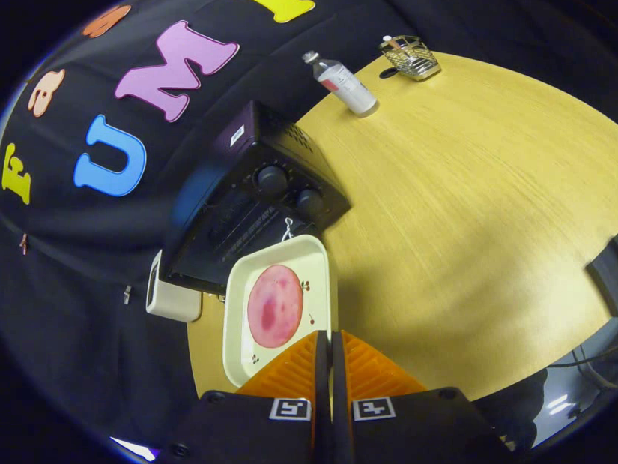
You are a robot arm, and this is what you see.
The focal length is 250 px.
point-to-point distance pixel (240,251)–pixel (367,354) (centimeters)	31.0
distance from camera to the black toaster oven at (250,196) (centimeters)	29.7
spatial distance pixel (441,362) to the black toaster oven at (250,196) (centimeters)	31.5
